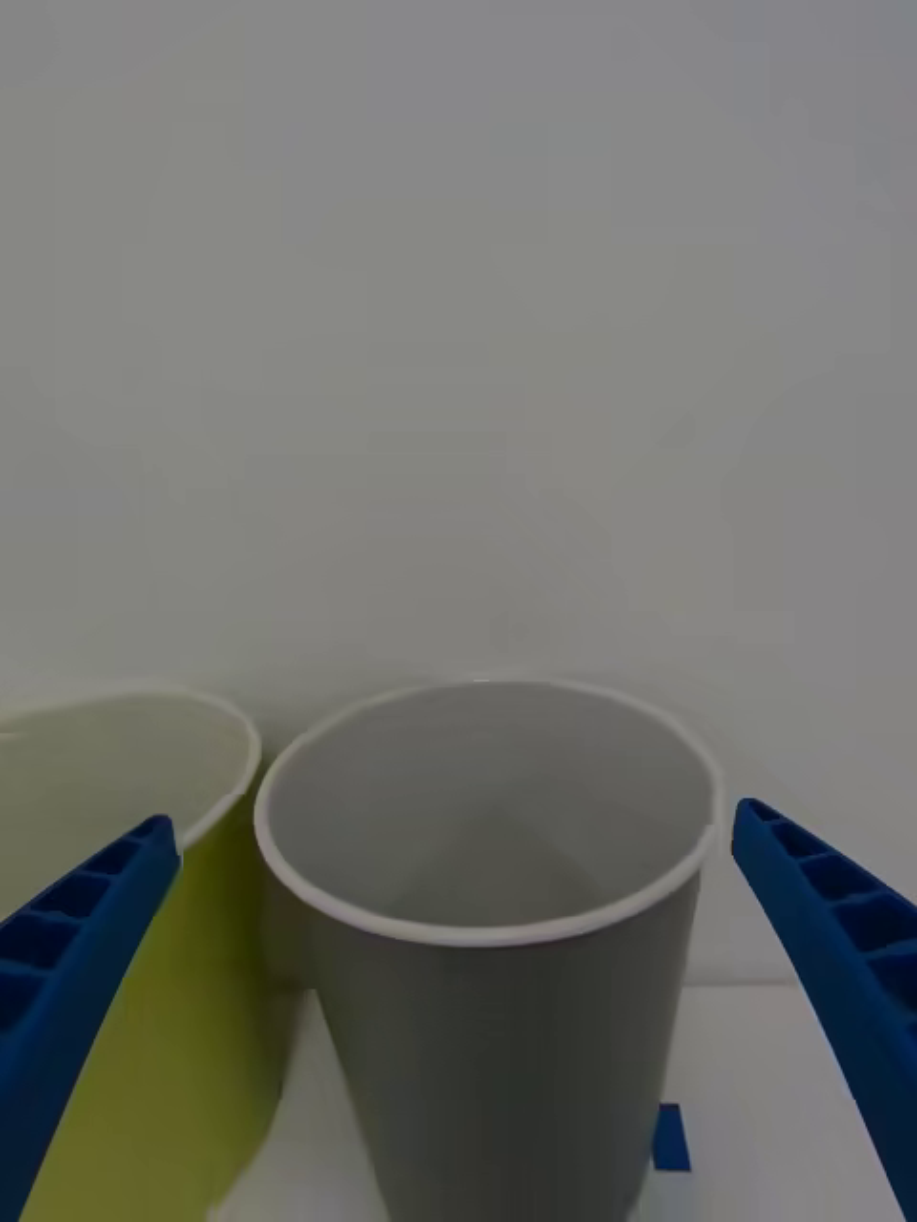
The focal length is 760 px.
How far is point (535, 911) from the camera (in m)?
0.45
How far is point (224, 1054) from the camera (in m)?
0.37
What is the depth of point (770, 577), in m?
0.41
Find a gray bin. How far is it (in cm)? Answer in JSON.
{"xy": [505, 1003], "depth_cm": 26.6}
